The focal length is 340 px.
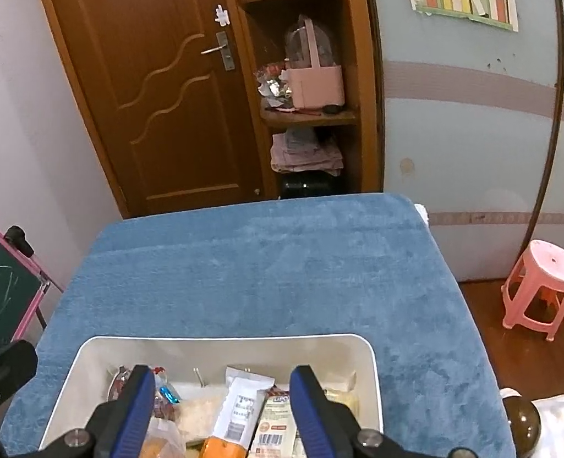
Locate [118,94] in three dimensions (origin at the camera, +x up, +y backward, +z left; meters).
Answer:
(0.696, -1.426, 0.762)

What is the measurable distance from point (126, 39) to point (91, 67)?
9.07 inches

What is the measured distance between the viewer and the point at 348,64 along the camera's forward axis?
92.3 centimetres

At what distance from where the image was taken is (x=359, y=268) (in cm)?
49.7

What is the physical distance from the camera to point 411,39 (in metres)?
0.799

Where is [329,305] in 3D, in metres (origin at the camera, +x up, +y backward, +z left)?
(-0.101, -0.443, -0.065)

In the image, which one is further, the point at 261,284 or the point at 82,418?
the point at 261,284

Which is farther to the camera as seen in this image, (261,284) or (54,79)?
(54,79)

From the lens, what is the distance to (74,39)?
122.2 cm

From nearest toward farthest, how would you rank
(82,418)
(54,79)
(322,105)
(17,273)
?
(82,418) → (17,273) → (322,105) → (54,79)

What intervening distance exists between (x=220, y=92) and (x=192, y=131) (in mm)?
247

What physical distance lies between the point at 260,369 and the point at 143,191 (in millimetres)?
1647

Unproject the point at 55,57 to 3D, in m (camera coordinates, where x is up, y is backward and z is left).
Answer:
(0.898, -1.205, 1.017)

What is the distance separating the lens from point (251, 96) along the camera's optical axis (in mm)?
1471

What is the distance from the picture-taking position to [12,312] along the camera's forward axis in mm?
608

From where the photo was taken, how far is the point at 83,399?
0.284m

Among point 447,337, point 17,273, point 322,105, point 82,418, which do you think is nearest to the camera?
point 82,418

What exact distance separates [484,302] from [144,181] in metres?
1.777

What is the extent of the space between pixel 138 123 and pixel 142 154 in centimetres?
17.4

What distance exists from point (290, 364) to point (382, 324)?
0.154 meters

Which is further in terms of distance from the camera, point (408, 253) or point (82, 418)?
point (408, 253)

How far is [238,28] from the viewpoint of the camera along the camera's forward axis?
4.204 feet

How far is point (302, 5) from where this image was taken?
44.32 inches
